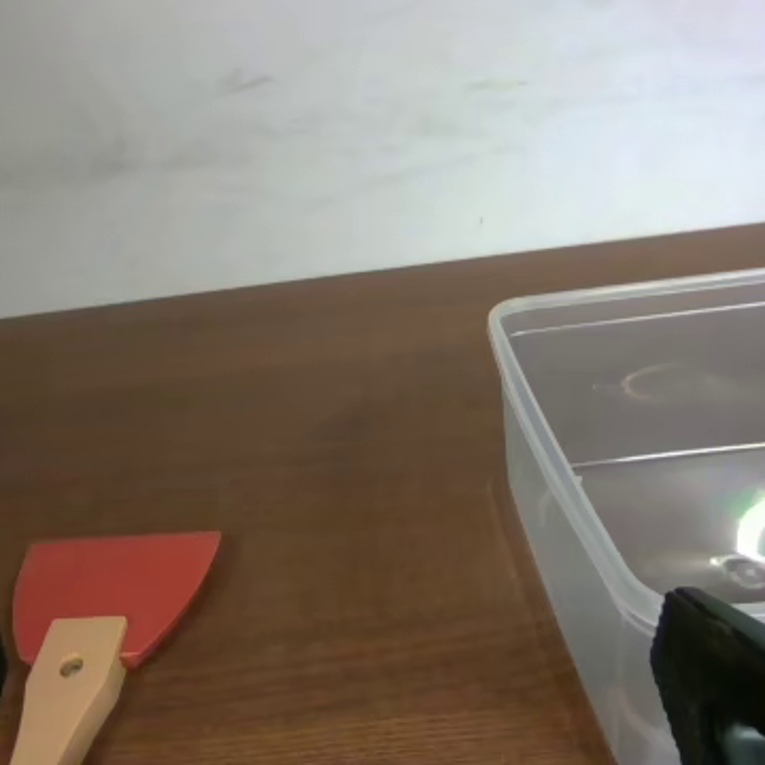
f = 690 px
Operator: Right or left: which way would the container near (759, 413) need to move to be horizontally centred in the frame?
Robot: Left
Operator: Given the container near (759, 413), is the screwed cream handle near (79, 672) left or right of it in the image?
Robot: Left
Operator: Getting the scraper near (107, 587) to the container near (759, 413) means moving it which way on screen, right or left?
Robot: Right
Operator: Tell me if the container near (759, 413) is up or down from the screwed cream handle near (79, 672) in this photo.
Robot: Up
